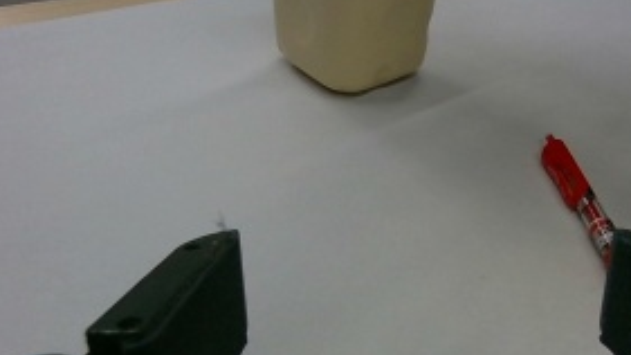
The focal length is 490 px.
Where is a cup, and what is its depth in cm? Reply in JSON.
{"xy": [355, 14], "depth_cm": 27.0}
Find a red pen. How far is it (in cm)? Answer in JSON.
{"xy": [580, 196], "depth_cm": 25.2}
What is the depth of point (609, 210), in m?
0.259
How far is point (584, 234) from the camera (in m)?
0.243
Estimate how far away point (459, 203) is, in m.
0.251
